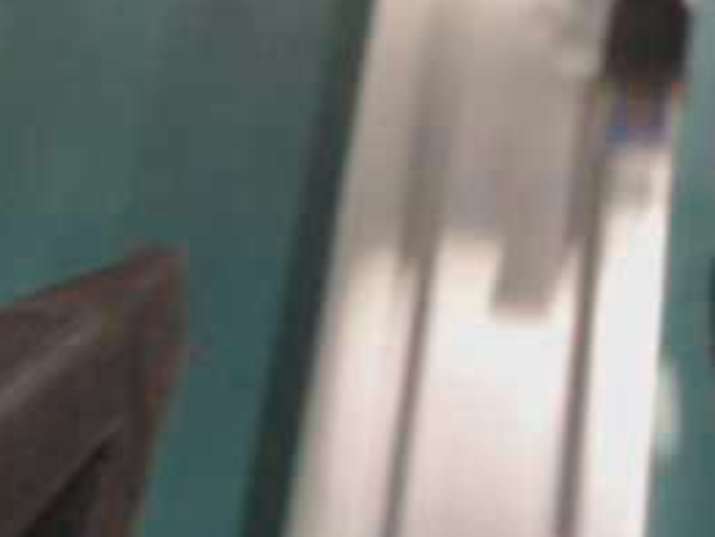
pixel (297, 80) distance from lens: 36cm
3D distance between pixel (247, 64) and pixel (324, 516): 11cm
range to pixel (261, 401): 33cm
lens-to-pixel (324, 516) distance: 31cm
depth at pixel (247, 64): 37cm
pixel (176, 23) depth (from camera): 37cm
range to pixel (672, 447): 33cm
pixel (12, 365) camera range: 11cm
